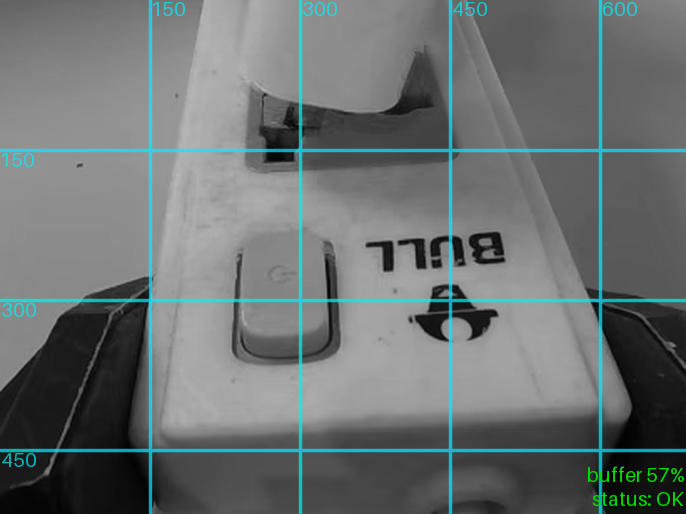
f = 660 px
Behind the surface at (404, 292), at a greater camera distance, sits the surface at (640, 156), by 5.6cm.
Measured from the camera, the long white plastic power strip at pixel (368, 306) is 7.8cm away.
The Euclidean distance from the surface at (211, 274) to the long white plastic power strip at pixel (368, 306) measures 2.0cm.
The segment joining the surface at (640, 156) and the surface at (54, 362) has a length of 11.8cm.
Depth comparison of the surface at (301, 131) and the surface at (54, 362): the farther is the surface at (301, 131).
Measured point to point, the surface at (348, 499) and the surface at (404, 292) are 2.5cm apart.
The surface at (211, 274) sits 8.1cm from the camera.
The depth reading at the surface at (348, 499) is 7.7cm.
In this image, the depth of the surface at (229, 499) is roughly 7.6cm.
